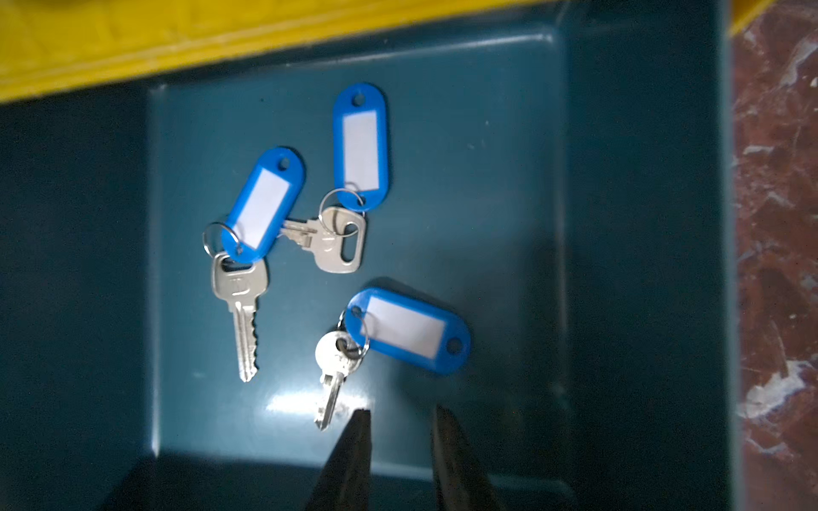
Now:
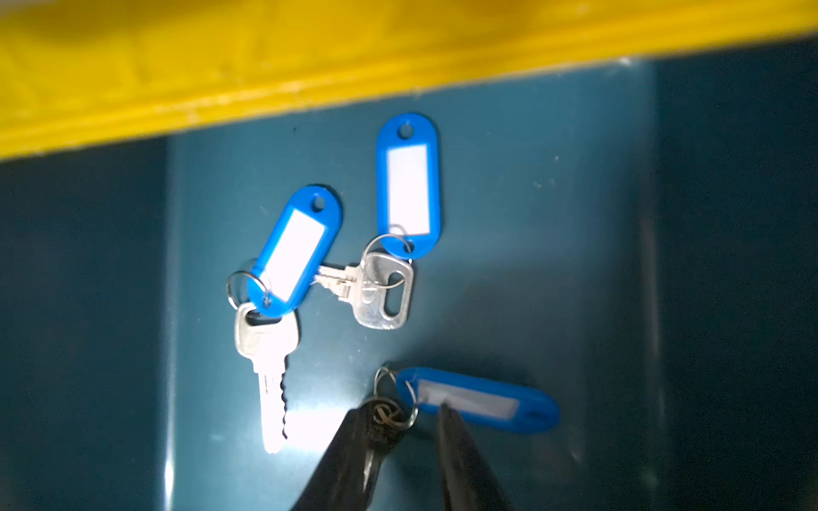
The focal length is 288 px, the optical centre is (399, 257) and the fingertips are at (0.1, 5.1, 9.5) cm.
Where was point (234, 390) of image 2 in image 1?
[212, 334]
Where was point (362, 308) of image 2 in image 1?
[322, 256]
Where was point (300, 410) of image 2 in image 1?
[270, 346]
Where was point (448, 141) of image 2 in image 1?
[395, 108]
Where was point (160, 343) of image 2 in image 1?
[145, 290]
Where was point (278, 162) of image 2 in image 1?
[248, 127]
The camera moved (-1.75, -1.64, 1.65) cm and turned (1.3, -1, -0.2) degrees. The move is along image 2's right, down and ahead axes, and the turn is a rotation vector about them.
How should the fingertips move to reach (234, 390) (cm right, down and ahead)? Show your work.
Same point in image 1: (212, 334)
Lens distortion: small
With the camera's turn undone = (212, 334) rotated by (-1.3, 1, 0.2) degrees = (218, 340)
Parallax in y = 340 − 390 = -50 px
Pixels from centre = 340 − 257 = 83 px
Depth = (focal length × move down − pixels from centre × move ahead) / parallax = (288 × (-1.64) − 83 × 1.65) / (-50) = (-472.32 − 136.95) / (-50) = -609.27 / (-50) = 12.2 cm
Right of the camera ≈ -7.0 cm
Down from the camera ≈ 5.3 cm
Offset = (right, down, depth) − fingertips = (-7.0, 5.3, 12.2) − (0.1, 5.1, 9.5) = (-7.1, 0.2, 2.7) cm
Between the fingers? no
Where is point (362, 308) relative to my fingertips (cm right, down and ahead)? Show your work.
Same point in image 1: (322, 256)
Lens distortion: small, but non-square pixels can throw off triangulation
Estimated depth ≈ 11.1 cm
Right of the camera = (x − centre x) × depth / focal length = (362 − 399) × 11.1 / 288 = -1.4 cm
Down from the camera = (y − centre y) × depth / focal length = (308 − 257) × 11.1 / 288 = 2.0 cm
Offset = (right, down, depth) − fingertips = (-1.4, 2.0, 11.1) − (0.1, 5.1, 9.5) = (-1.5, -3.1, 1.6) cm
Between the fingers? no
